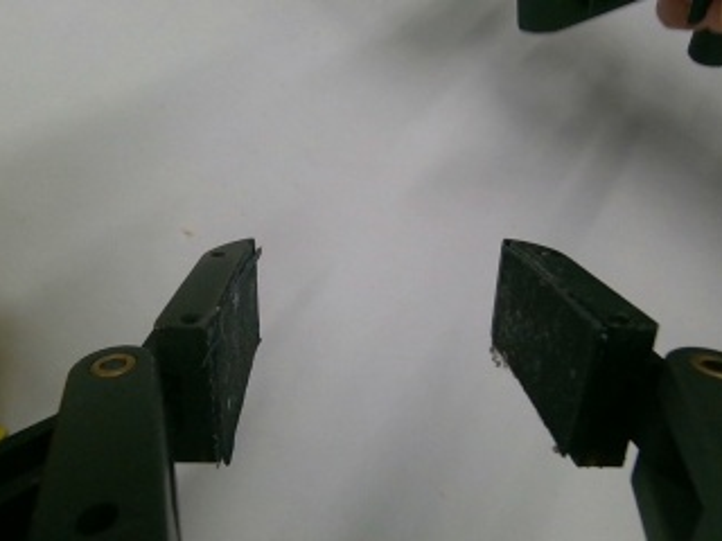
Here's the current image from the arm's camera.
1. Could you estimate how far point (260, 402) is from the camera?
14 cm
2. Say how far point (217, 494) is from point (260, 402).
3 cm
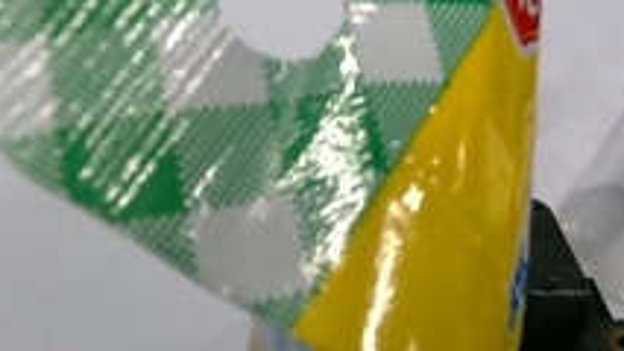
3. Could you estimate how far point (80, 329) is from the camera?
23 cm
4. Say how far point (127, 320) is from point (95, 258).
3 cm
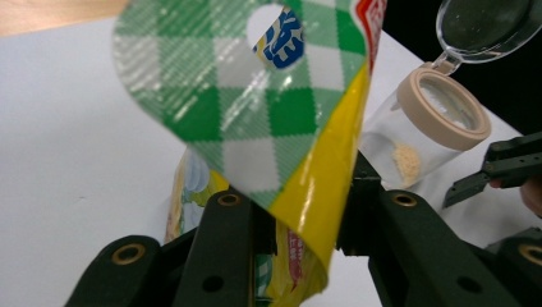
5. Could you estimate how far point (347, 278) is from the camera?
21 cm
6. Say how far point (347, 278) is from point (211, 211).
18 cm
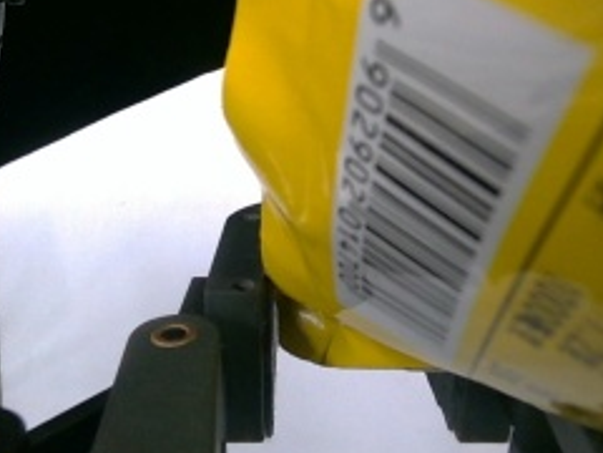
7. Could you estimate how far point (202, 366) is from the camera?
7 cm
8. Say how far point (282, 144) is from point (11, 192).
39 cm
